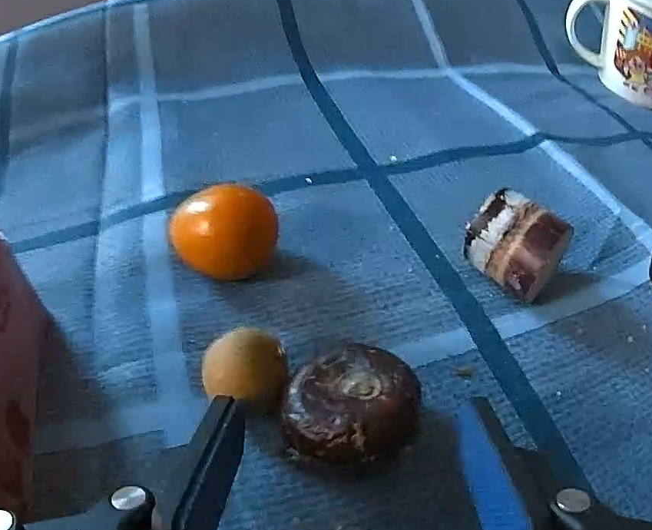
From the viewpoint of this photo, the point at <97, 71> is 27.3 centimetres away.
The range from the camera to the point at <527, 428> is 12.9 centimetres.
The distance separating the point at <355, 405> and the point at <236, 203> is roughly 8.3 centimetres.
Taking the point at <28, 160> as the reference, the point at <549, 107> is farther away by 4.6 centimetres.
Between the point at <236, 203> and the point at <355, 405>, the more distant from the lens is the point at <236, 203>.
The distance between the lens and the point at <54, 279> is 17.8 centimetres.
